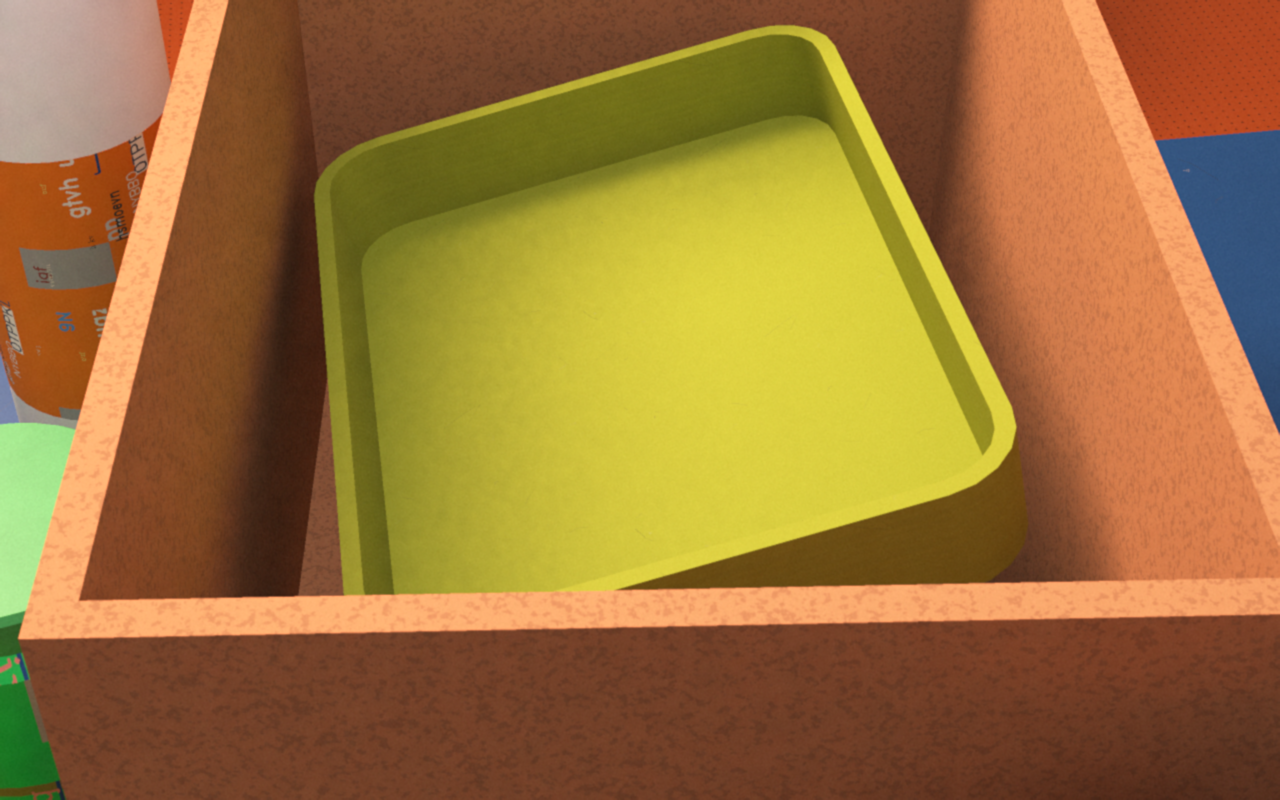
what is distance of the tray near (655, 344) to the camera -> about 24.4 inches
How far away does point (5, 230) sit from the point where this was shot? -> about 25.1 inches
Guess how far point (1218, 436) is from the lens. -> about 16.9 inches
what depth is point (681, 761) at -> about 15.9 inches
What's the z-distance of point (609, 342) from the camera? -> about 24.7 inches
